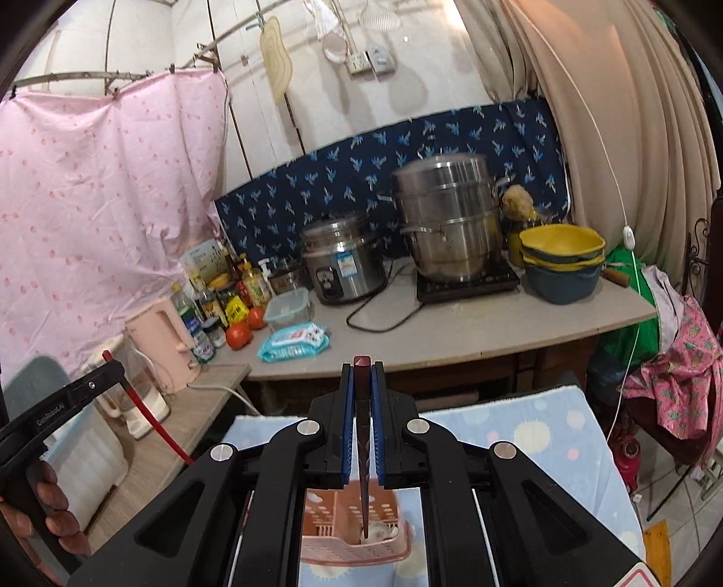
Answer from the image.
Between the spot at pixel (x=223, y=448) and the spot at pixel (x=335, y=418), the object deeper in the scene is the spot at pixel (x=335, y=418).
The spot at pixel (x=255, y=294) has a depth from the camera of 102.5 cm.
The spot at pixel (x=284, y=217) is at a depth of 109.1 cm.
